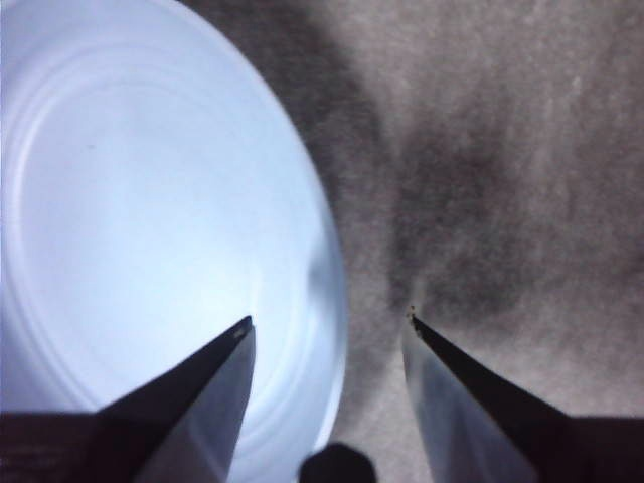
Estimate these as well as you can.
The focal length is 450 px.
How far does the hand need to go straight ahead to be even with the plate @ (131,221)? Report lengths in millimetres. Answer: 54 mm.
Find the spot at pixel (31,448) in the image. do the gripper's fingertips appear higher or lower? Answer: Higher.
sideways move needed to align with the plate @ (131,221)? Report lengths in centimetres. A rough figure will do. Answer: 7 cm left.
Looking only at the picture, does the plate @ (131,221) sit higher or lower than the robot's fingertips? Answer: Higher.
